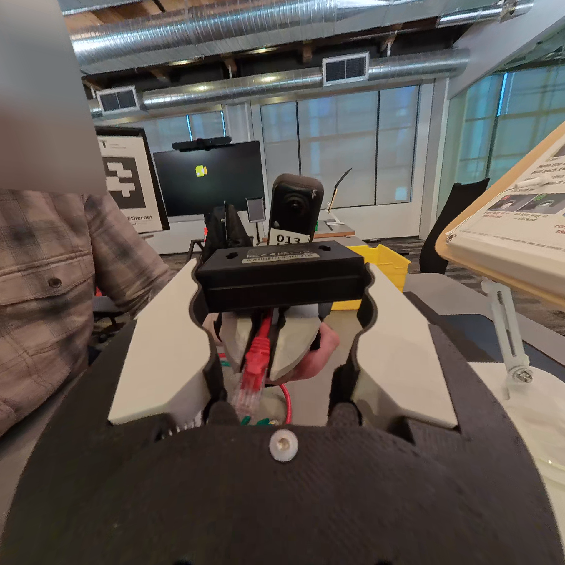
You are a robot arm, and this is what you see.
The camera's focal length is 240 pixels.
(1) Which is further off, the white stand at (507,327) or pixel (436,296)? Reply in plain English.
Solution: Pixel (436,296).
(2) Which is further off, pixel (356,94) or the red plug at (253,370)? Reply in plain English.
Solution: Pixel (356,94).
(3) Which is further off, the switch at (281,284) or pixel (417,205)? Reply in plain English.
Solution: Pixel (417,205).
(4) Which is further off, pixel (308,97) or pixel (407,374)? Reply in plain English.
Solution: Pixel (308,97).
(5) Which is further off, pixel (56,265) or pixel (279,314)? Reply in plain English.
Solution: Pixel (56,265).
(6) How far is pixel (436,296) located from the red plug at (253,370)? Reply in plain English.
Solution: 57.3cm
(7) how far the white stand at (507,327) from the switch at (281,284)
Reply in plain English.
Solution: Around 28.9cm.
